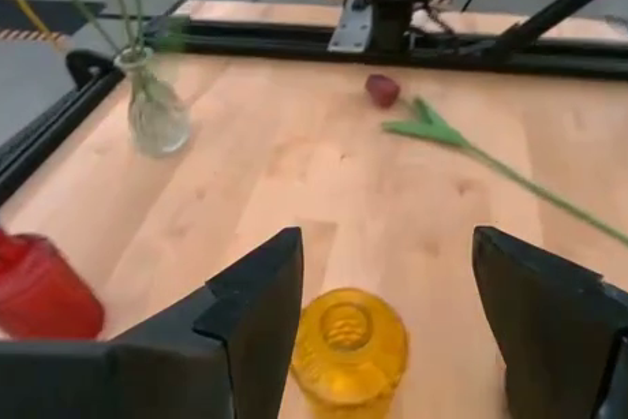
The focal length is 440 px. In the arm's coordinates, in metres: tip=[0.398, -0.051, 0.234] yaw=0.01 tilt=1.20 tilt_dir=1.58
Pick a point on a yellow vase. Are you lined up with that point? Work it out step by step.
Yellow vase: at (350, 344)
Where the gripper would land if lowered straight down: below the picture
Offset right in the picture: about -0.008 m
Offset up in the picture: about 0.050 m
Picture right, in the arm's axes = (cos(yaw), sin(yaw)) = (cos(0.01), sin(0.01)) = (1.000, 0.010)
Picture up, in the arm's axes = (-sin(yaw), cos(yaw)) = (-0.010, 1.000)
Move = offset right * picture right + offset up * picture up = -0.008 * (1.000, 0.010) + 0.050 * (-0.010, 1.000) = (-0.009, 0.050) m
Target = tip + move = (0.398, -0.051) + (-0.009, 0.050) = (0.389, -0.001) m
Length of the move = sqrt((-0.009)^2 + 0.050^2) = 0.051 m
Lined up (within 0.02 m)? 0.051 >= 0.02, so no
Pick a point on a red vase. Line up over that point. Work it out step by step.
Red vase: at (22, 288)
Where the gripper would land if lowered straight down: below the picture
Offset right in the picture: about -0.218 m
Offset up in the picture: about 0.095 m
Picture right, in the arm's axes = (cos(yaw), sin(yaw)) = (cos(0.01), sin(0.01)) = (1.000, 0.010)
Picture up, in the arm's axes = (-sin(yaw), cos(yaw)) = (-0.010, 1.000)
Move = offset right * picture right + offset up * picture up = -0.218 * (1.000, 0.010) + 0.095 * (-0.010, 1.000) = (-0.219, 0.093) m
Target = tip + move = (0.398, -0.051) + (-0.219, 0.093) = (0.179, 0.042) m
Length of the move = sqrt((-0.219)^2 + 0.093^2) = 0.238 m
Lined up to begin with (within 0.02 m)? 0.238 >= 0.02, so no
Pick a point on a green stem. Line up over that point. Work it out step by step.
Green stem: at (468, 148)
Where the gripper would land if lowered straight down: below the picture
Offset right in the picture: about 0.125 m
Offset up in the picture: about 0.321 m
Picture right, in the arm's axes = (cos(yaw), sin(yaw)) = (cos(0.01), sin(0.01)) = (1.000, 0.010)
Picture up, in the arm's axes = (-sin(yaw), cos(yaw)) = (-0.010, 1.000)
Move = offset right * picture right + offset up * picture up = 0.125 * (1.000, 0.010) + 0.321 * (-0.010, 1.000) = (0.122, 0.322) m
Target = tip + move = (0.398, -0.051) + (0.122, 0.322) = (0.520, 0.271) m
Length of the move = sqrt(0.122^2 + 0.322^2) = 0.344 m
Lined up to begin with (within 0.02 m)? 0.344 >= 0.02, so no
